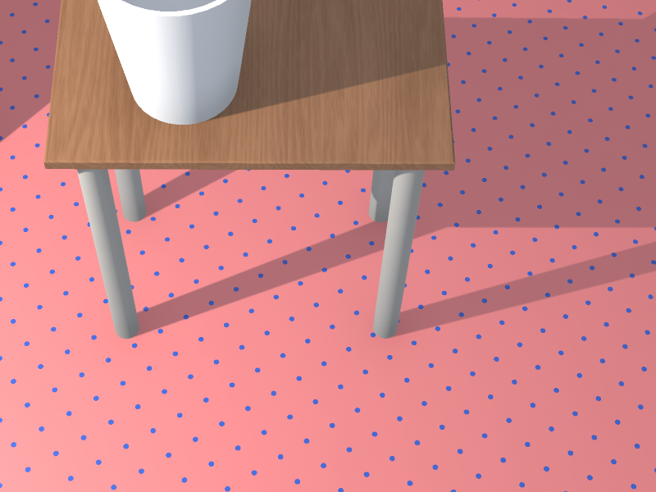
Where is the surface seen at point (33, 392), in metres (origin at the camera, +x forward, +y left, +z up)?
(0.857, 0.191, -0.095)

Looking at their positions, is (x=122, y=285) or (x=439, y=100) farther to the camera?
(x=122, y=285)

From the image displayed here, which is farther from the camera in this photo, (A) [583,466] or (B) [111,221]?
(A) [583,466]

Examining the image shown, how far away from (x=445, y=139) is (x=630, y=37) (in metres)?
0.38

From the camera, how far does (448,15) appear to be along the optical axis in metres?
1.03

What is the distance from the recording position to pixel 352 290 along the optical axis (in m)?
0.90

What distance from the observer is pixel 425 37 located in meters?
0.74

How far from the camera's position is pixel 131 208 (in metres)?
0.91

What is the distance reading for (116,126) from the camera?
70.2 centimetres

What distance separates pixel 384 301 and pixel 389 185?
91mm

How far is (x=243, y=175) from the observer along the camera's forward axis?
0.95 m

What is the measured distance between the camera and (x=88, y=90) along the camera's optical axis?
713 mm

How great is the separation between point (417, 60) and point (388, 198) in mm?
187

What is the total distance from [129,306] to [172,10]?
0.22m

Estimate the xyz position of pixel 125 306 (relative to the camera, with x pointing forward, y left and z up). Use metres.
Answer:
(0.840, 0.128, -0.038)

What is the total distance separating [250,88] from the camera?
71.7 cm

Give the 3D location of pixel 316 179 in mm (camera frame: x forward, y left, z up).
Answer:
(947, 9, 48)

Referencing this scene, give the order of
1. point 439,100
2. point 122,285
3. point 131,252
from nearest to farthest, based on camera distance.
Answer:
1. point 439,100
2. point 122,285
3. point 131,252

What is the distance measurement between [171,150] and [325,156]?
8.1 cm

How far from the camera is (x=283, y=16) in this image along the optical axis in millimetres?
743

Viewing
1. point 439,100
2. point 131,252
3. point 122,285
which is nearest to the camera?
point 439,100

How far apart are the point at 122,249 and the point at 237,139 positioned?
0.426ft

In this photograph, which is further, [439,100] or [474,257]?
[474,257]
